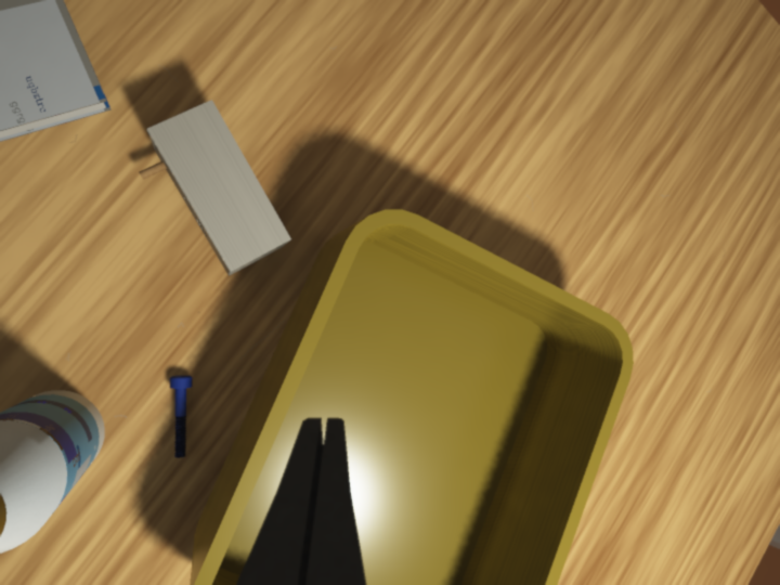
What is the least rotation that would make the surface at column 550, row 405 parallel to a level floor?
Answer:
90°.
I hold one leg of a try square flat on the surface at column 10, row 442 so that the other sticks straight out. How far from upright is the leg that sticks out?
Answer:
69°.
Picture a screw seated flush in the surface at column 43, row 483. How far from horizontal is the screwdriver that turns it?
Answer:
21°.
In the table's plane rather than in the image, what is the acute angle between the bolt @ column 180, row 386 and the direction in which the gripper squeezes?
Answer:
90°.
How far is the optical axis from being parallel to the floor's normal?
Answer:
17°.
